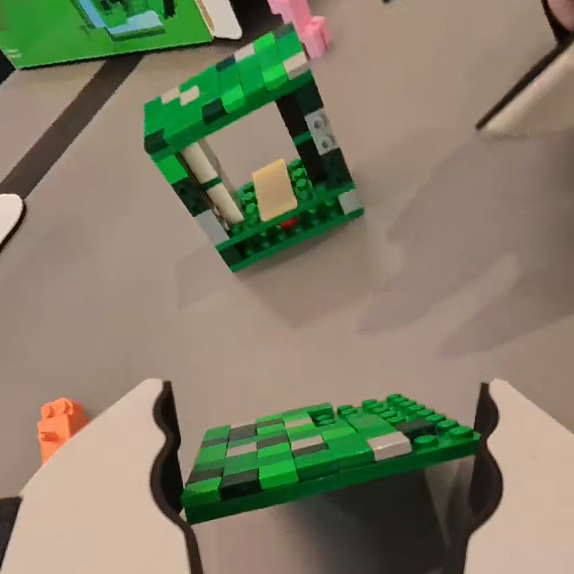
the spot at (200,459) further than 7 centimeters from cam Yep.
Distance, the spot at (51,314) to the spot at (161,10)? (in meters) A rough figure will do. 0.24 meters.
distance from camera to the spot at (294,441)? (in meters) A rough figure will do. 0.13 meters.
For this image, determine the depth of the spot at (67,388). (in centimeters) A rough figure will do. 25 centimeters.
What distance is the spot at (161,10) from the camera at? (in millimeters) 429 millimeters.
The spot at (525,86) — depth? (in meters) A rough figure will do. 0.13 meters.
